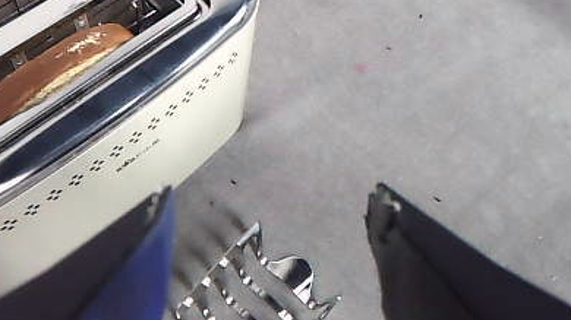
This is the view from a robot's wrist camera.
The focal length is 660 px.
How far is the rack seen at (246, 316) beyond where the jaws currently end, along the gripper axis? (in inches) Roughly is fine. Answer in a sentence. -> The remaining forward travel before the fingers are even with the rack seen at (246, 316) is 11 in.
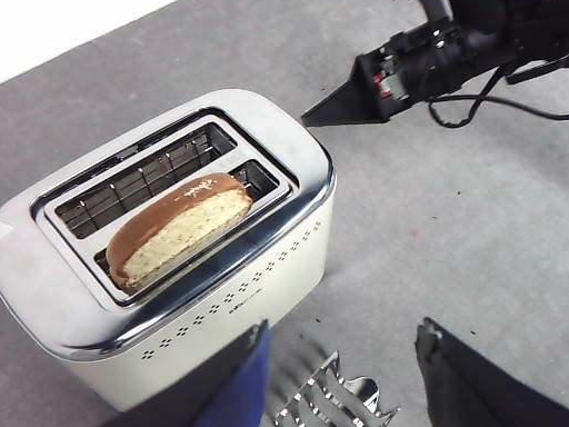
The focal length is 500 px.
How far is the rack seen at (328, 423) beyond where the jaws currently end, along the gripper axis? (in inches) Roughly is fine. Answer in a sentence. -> The remaining forward travel before the fingers are even with the rack seen at (328, 423) is 11 in.
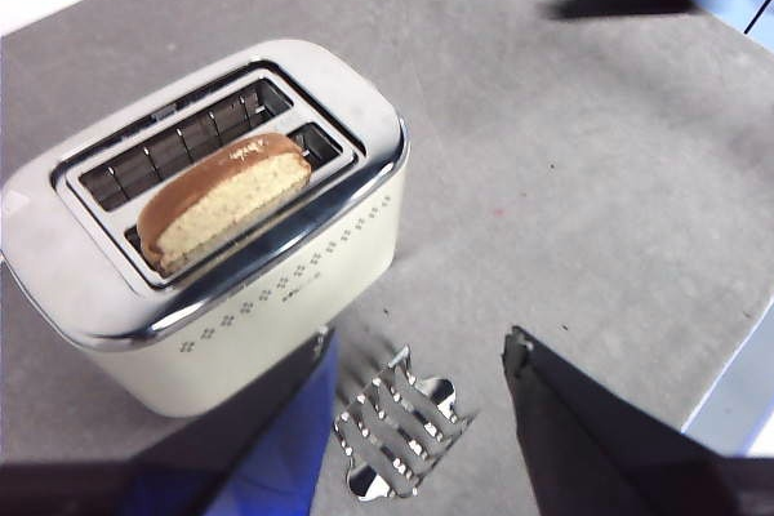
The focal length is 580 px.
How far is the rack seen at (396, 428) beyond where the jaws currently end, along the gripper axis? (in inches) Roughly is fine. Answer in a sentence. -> The remaining forward travel before the fingers are even with the rack seen at (396, 428) is 11 in.
